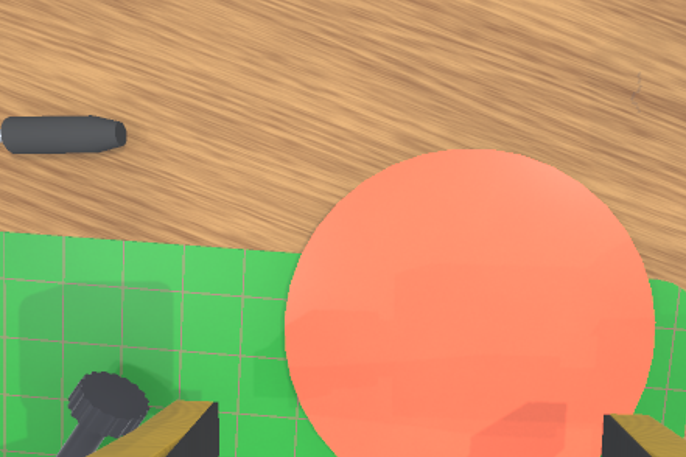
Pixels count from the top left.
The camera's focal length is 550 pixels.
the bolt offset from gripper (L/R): 3.0 in left
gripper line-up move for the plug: 3.6 in left / 2.7 in up
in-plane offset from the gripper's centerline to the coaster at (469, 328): 0.7 in right / 0.7 in up
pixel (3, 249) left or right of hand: Left
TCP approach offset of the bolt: 0.4 in
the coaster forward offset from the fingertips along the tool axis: 1.0 in
